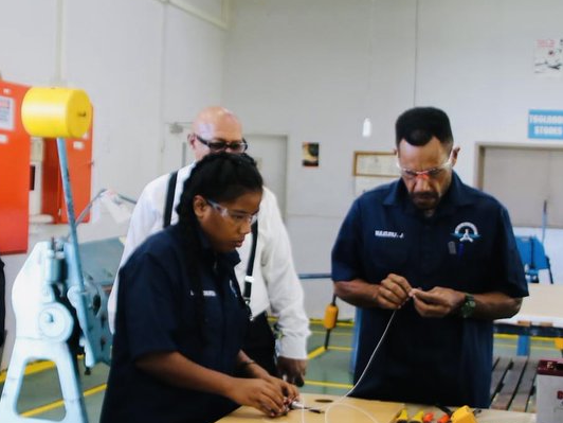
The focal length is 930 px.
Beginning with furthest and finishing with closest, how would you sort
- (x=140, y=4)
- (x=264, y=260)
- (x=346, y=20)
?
1. (x=346, y=20)
2. (x=140, y=4)
3. (x=264, y=260)

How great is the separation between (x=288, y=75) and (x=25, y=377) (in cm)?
485

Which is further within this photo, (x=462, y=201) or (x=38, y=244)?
(x=38, y=244)

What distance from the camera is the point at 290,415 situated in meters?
2.59

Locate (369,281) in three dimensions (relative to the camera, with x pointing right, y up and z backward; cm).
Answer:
(29, -23, -311)

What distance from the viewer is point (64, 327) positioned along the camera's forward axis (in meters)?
4.21

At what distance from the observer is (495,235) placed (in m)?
2.99

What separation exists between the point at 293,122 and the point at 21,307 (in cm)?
596

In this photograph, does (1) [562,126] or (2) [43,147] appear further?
(1) [562,126]

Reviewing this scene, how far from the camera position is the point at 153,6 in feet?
28.1

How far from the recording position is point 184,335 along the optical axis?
7.72ft

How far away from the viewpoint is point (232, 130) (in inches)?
143

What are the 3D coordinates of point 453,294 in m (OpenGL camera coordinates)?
(0.52, -0.25, -2.83)

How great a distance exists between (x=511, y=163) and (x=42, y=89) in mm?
6388

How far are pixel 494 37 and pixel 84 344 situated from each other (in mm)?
6422

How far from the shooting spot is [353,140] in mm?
9784

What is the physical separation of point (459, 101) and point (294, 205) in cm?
199

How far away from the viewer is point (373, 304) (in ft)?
9.51

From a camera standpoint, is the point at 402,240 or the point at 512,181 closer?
the point at 402,240

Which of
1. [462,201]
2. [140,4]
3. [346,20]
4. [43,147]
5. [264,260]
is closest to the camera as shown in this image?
[462,201]

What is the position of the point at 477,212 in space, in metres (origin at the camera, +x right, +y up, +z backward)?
(0.62, 0.00, -2.99)

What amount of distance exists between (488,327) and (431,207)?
436mm

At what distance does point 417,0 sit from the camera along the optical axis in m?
9.68
